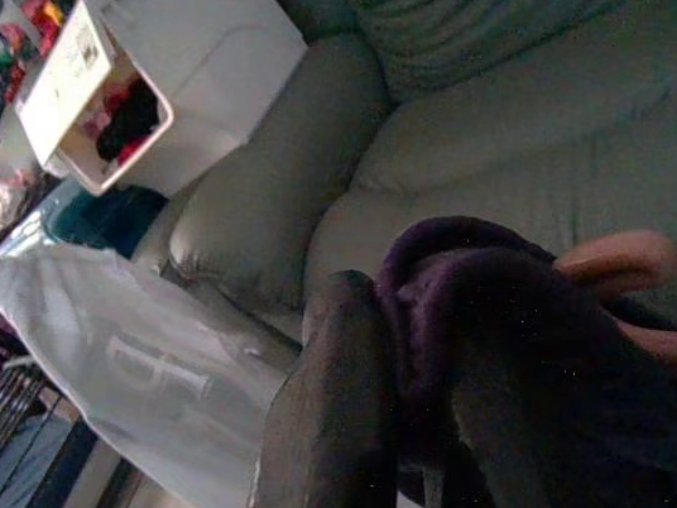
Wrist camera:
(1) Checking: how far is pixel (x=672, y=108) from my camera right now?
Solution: The depth is 47.5 centimeters.
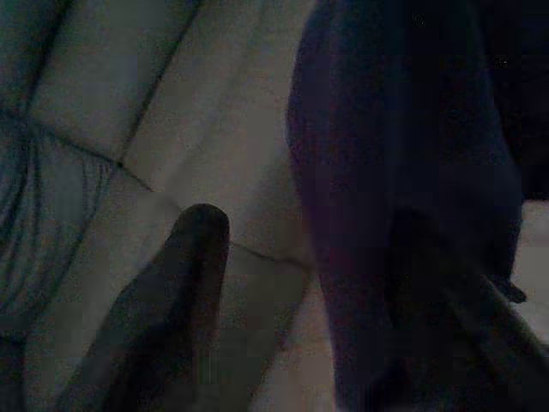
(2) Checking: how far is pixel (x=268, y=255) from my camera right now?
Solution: The depth is 57.4 centimeters.
